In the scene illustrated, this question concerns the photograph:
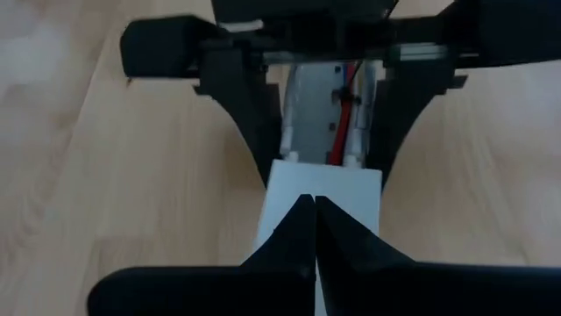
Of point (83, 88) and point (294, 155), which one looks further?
point (83, 88)

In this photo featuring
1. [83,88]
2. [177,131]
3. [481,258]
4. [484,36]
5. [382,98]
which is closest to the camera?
[484,36]

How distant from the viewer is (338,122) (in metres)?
0.148

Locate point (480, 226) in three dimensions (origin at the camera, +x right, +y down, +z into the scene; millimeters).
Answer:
(118, 40, 167)

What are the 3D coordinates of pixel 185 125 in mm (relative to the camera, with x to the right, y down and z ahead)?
(-74, -25, 217)

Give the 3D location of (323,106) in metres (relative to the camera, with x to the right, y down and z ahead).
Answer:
(0.022, -0.028, 0.150)

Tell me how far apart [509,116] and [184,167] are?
9.04 inches

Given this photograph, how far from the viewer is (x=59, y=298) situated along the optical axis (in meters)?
0.175

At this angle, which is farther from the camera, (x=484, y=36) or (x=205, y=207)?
(x=205, y=207)

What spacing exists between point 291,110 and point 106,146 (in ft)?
0.513

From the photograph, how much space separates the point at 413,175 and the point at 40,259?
0.826ft

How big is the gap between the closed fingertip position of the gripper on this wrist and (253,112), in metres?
0.060

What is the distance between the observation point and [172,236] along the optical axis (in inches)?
7.23

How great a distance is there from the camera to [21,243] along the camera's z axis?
0.193 m

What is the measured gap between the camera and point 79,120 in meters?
0.232

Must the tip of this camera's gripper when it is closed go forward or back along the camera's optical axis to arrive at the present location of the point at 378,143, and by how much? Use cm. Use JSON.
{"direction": "forward", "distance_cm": 3.2}

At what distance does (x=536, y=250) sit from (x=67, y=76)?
374mm

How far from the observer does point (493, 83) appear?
20.6cm

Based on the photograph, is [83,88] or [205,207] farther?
[83,88]

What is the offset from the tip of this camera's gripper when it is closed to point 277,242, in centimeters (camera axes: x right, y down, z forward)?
(-1.2, 0.2, -4.1)

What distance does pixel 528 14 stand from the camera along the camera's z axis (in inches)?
4.14

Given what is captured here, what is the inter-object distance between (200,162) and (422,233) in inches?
5.97

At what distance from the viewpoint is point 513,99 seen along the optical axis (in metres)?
0.199

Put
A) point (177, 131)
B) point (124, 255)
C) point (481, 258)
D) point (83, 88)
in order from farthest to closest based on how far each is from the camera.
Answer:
point (83, 88), point (177, 131), point (124, 255), point (481, 258)

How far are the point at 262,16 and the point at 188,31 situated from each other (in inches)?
1.72

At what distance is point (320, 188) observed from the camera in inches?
4.90

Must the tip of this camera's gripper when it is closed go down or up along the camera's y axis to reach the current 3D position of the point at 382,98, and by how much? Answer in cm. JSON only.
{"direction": "up", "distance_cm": 4.7}
